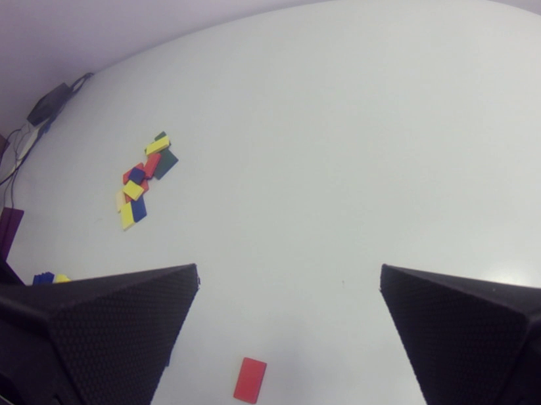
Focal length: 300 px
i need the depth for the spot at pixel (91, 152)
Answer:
561 millimeters.
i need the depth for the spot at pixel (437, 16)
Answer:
411 millimeters.
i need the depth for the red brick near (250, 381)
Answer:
235 millimeters.
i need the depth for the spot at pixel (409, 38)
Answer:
398 millimeters.
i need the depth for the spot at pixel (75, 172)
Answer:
550 millimeters.
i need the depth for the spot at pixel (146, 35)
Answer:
737 millimeters.
